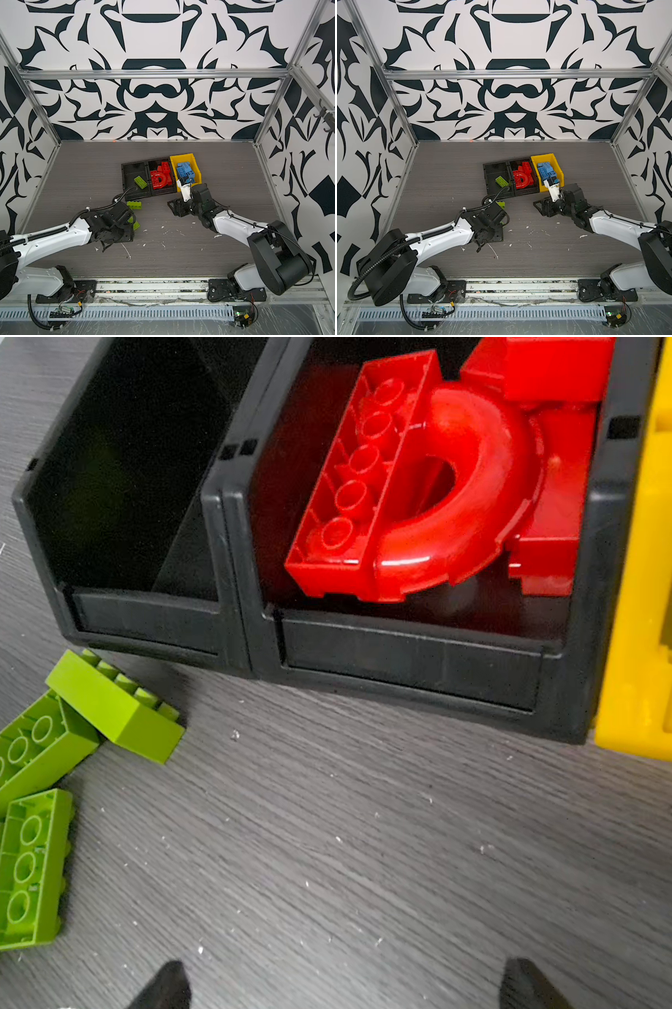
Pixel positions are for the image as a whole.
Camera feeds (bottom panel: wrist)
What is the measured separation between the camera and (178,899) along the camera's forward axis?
0.666ft

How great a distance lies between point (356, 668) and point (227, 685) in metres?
0.09

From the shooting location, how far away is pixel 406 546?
0.560 ft

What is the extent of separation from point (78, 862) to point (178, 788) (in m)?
0.06

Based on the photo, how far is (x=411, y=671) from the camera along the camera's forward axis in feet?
0.53

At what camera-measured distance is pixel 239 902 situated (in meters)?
0.19

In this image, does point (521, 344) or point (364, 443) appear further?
point (364, 443)

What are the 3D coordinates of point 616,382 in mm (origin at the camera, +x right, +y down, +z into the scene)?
(70, -67, 124)

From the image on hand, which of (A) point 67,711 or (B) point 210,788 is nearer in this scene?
(B) point 210,788

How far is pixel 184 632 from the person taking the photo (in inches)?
8.32

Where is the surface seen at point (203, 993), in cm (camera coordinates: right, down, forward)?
(-5.0, 11.5, 18.3)

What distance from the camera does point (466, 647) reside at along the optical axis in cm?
14.9

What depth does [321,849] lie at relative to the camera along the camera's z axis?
7.38 inches

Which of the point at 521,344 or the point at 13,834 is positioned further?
the point at 13,834

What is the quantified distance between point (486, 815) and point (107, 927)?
168 millimetres

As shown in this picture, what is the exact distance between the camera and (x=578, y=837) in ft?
0.51

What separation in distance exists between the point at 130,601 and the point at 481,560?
5.88 inches
